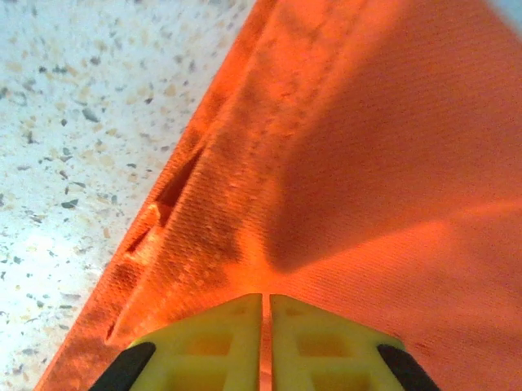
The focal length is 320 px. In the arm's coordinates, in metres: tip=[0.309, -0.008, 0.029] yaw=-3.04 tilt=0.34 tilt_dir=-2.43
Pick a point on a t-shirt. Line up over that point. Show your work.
T-shirt: pixel (383, 147)
Spot straight below the gripper: (257, 293)
Gap right in the image: about 0.039 m
Gap up in the image: about 0.045 m
Image right, in the arm's axes = (cos(yaw), sin(yaw)) = (cos(-3.04), sin(-3.04)) = (-0.995, -0.101)
Image up, in the arm's axes = (-sin(yaw), cos(yaw)) = (0.101, -0.995)
Move = gap right * image right + gap up * image up = 0.039 * (-0.995, -0.101) + 0.045 * (0.101, -0.995) = (-0.034, -0.049) m
Goal = tip + move = (0.309, -0.008) + (-0.034, -0.049) = (0.275, -0.057) m
Length of the move = sqrt((-0.034)^2 + (-0.049)^2) = 0.060 m
Lined up before the move (within 0.02 m)? 0.060 >= 0.02, so no
